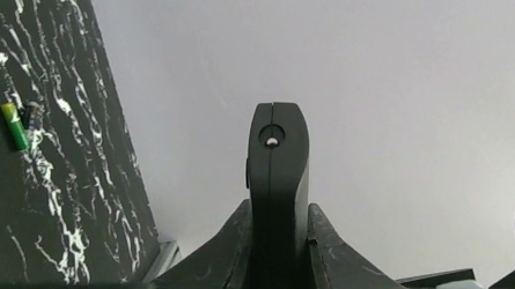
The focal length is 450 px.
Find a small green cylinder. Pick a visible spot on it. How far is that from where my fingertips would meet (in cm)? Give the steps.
Where the fingertips would meet: at (279, 212), depth: about 14.9 cm
Small green cylinder: at (9, 109), depth: about 38.9 cm
Forward = object depth - fingertip depth = 38.9 - 14.9 = 24.0 cm
Right of the fingertips: about -23.8 cm
Down from the fingertips: about -5.8 cm
Straight-line distance = sqrt(forward^2 + right^2 + down^2) = sqrt(24.0^2 + (-23.8)^2 + (-5.8)^2) = 34.3 cm
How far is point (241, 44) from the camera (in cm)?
74.3
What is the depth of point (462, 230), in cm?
82.0
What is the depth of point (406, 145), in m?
0.784
